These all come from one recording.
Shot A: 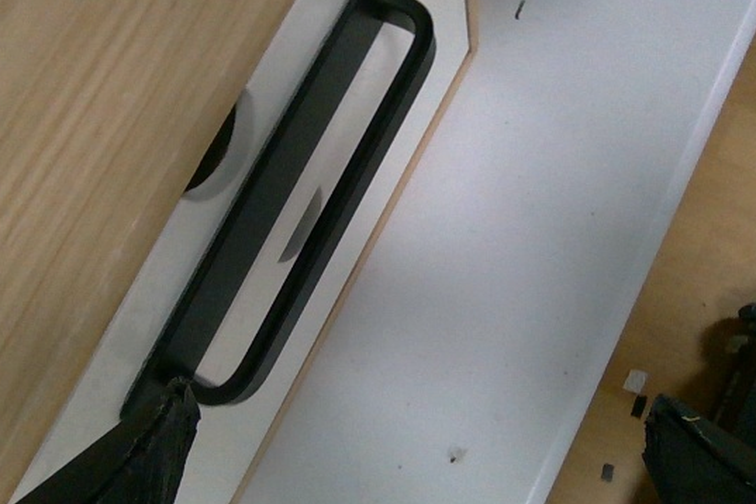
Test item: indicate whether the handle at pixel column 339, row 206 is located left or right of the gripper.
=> left
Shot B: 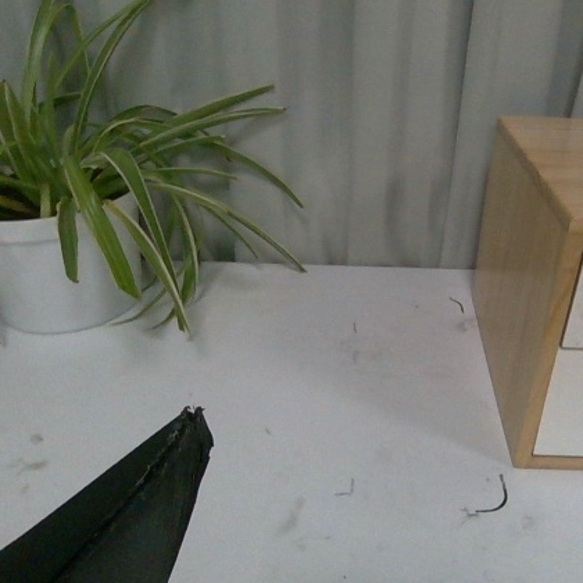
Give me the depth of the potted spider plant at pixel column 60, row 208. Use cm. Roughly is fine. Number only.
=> 44
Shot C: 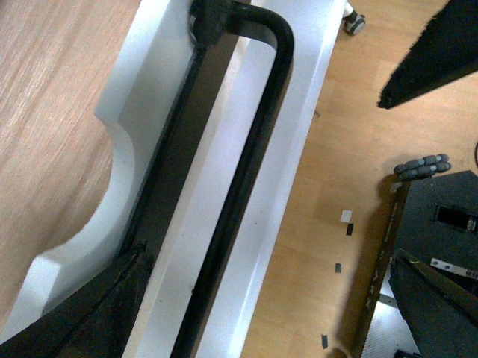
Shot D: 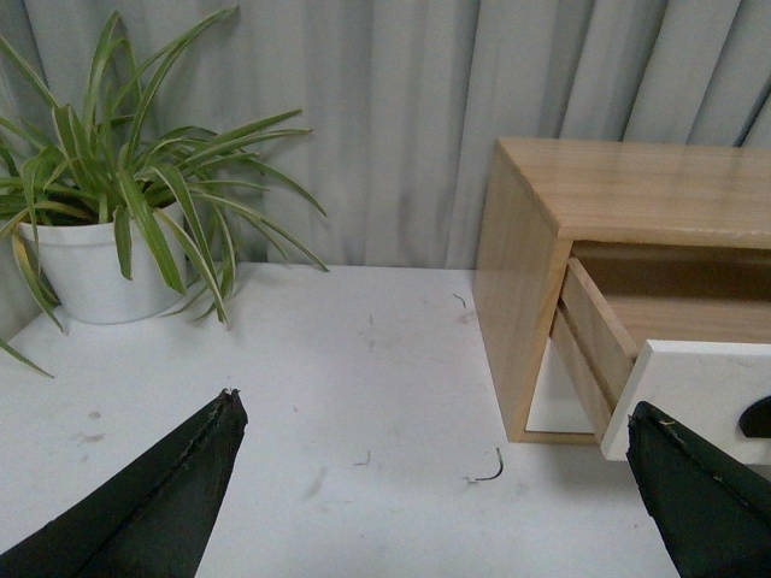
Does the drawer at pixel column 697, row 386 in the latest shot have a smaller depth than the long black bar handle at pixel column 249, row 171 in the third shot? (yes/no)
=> no
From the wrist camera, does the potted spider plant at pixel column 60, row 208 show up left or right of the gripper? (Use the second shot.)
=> left
